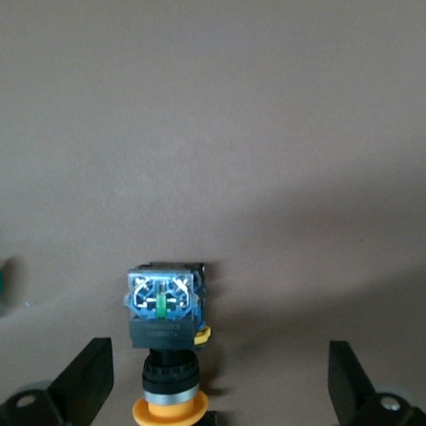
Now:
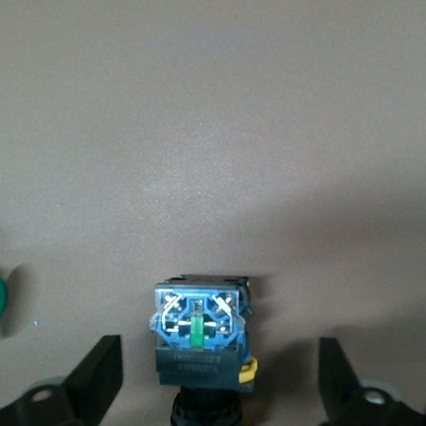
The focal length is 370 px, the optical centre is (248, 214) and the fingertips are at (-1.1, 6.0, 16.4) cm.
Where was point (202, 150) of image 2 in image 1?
[165, 161]
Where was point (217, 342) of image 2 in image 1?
[177, 314]
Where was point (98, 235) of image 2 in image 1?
[80, 231]
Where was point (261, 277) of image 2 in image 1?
[214, 263]
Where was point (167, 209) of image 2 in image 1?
[137, 208]
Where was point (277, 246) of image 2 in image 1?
[227, 238]
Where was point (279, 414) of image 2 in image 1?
[229, 370]
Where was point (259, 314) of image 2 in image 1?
[213, 292]
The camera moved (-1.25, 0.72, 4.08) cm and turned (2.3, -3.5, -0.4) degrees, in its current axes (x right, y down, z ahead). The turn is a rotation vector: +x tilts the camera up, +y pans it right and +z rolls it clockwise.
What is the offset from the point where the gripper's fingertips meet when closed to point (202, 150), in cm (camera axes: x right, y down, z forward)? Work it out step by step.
Same point in image 1: (165, 161)
Lens distortion: small
Corrected for the turn = (165, 161) rotated by (-2.3, 3.5, 0.4) degrees = (189, 176)
Parallax in y = 176 - 150 = 26 px
Pixels from centre = 176 - 214 = -38 px
Depth = (focal length × move down - pixels from centre × move ahead) / parallax = (370 × 0.72 - (-38) × 4.08) / 26 = (266.4 - (-155.04)) / 26 = 421.44 / 26 = 16.2 cm
Right of the camera = (x - centre x) × depth / focal length = (202 - 248) × 16.2 / 370 = -2.0 cm
Down from the camera = (y - centre y) × depth / focal length = (150 - 214) × 16.2 / 370 = -2.8 cm
From the fingertips = (right, down, depth) - fingertips = (-2.0, -2.8, 16.2) - (-1.1, 6.0, 16.4) = (-0.9, -8.8, -0.2) cm
Between the fingers? no
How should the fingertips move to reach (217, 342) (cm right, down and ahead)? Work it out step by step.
Same point in image 1: (177, 314)
Lens distortion: small
Corrected for the turn = (177, 314) rotated by (-2.3, 3.5, 0.4) degrees = (199, 329)
Parallax in x = 199 - 217 = -18 px
Pixels from centre = 199 - 248 = -49 px
Depth = (focal length × move right - pixels from centre × move ahead) / parallax = (370 × (-1.25) - (-49) × 4.08) / (-18) = (-462.5 - (-199.92)) / (-18) = -262.58 / (-18) = 14.6 cm
Right of the camera = (x - centre x) × depth / focal length = (217 - 248) × 14.6 / 370 = -1.2 cm
Down from the camera = (y - centre y) × depth / focal length = (342 - 214) × 14.6 / 370 = 5.1 cm
From the fingertips = (right, down, depth) - fingertips = (-1.2, 5.1, 14.6) - (-1.1, 6.0, 16.4) = (-0.1, -0.9, -1.8) cm
Between the fingers? maybe
